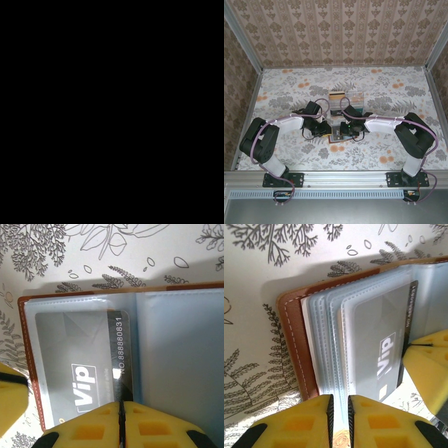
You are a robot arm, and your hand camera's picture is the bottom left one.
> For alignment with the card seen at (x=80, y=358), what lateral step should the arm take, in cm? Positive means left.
+2.2
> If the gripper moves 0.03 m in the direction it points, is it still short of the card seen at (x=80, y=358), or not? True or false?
false
